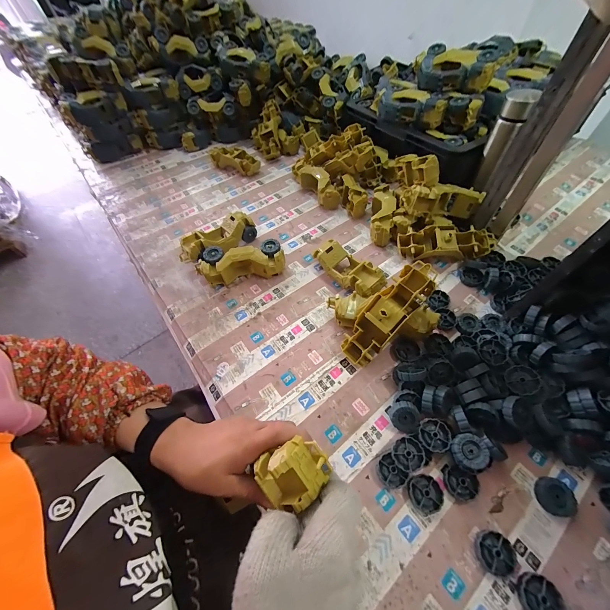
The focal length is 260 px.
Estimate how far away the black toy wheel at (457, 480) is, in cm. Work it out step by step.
Edge pixels: (443, 482), (479, 482)
Physical size ~ 4.5 cm
Size in pixels = 479 - 443 = 36 px
Distance from the camera = focal length * physical size / size in pixels = 260 * 4.5 / 36 = 32.5 cm
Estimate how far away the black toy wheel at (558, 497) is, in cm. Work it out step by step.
Edge pixels: (537, 479), (574, 516)
Physical size ~ 6.3 cm
Size in pixels = sqrt((574 - 537)**2 + (516 - 479)**2) = 52 px
Distance from the camera = focal length * physical size / size in pixels = 260 * 6.3 / 52 = 31.5 cm
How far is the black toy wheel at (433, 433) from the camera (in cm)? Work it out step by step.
Edge pixels: (435, 418), (435, 453)
Physical size ~ 4.7 cm
Size in pixels = 453 - 418 = 35 px
Distance from the camera = focal length * physical size / size in pixels = 260 * 4.7 / 35 = 34.9 cm
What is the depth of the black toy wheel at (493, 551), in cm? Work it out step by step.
Edge pixels: (495, 531), (495, 576)
Physical size ~ 5.0 cm
Size in pixels = 576 - 531 = 45 px
Distance from the camera = focal length * physical size / size in pixels = 260 * 5.0 / 45 = 28.9 cm
